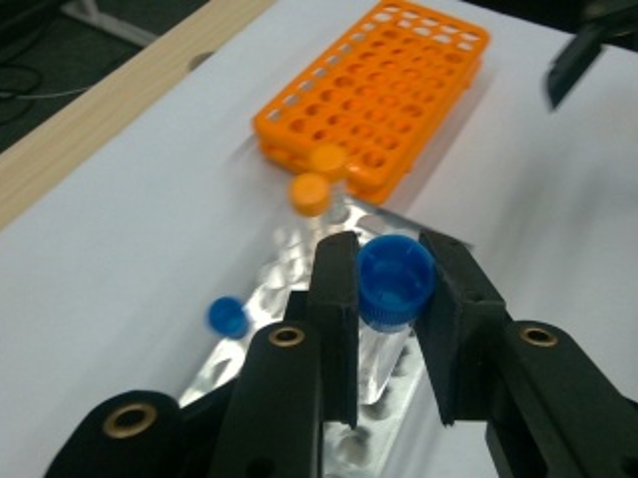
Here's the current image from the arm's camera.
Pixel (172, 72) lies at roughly 500 mm from the camera.
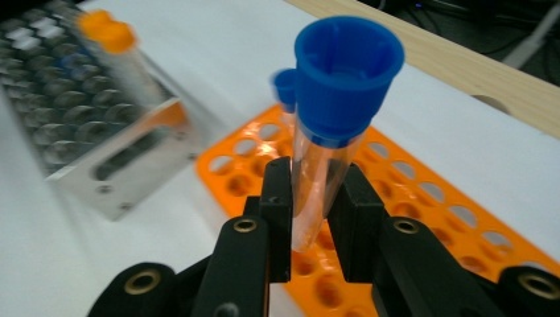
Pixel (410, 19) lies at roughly 1475 mm from the camera.
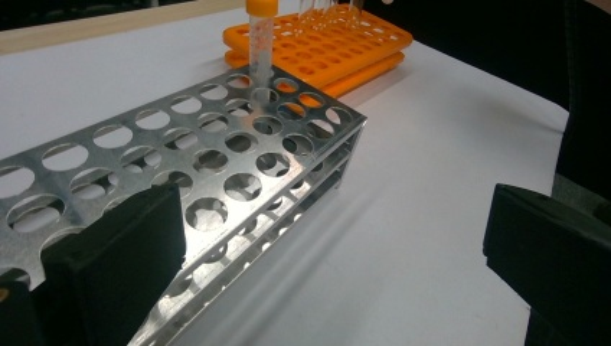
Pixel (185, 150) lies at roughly 166 mm from the camera.
